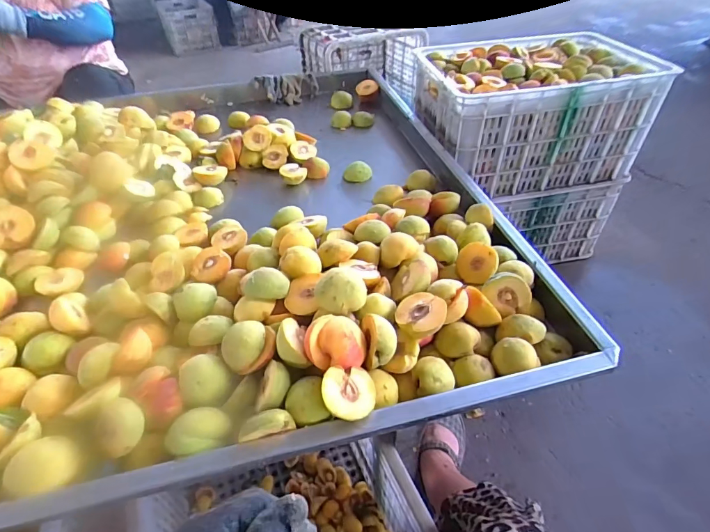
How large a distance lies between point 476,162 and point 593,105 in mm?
300

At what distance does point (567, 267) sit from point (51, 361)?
1481mm

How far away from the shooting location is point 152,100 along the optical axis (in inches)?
49.47

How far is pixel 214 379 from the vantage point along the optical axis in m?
0.459

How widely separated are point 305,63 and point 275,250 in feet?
3.640

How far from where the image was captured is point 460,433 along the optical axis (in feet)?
2.891

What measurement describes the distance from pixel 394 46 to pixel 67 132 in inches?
47.77

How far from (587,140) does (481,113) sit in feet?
1.163

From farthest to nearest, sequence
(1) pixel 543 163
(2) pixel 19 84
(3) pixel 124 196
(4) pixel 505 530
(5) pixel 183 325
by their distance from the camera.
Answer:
(2) pixel 19 84 → (1) pixel 543 163 → (3) pixel 124 196 → (5) pixel 183 325 → (4) pixel 505 530

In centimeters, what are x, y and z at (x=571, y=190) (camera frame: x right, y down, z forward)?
(62.8, -21.9, 118.4)

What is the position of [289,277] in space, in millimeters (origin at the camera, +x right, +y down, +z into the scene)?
(-90, 16, 566)

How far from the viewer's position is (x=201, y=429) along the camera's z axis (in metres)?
0.426

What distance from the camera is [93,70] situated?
4.098 ft

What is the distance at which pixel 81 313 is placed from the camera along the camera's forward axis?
0.579 meters

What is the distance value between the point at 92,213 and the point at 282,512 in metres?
0.691

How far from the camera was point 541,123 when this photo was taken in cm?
97.4

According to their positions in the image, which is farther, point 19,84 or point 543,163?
point 19,84

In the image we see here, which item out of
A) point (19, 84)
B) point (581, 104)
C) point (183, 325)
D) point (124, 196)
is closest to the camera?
point (183, 325)

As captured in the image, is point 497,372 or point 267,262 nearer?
point 497,372

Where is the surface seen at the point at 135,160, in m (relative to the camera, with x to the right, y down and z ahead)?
(-0.471, -0.226, 0.873)

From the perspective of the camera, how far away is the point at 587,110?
982 mm

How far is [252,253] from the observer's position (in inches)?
25.11

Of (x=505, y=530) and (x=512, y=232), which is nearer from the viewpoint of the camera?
(x=505, y=530)
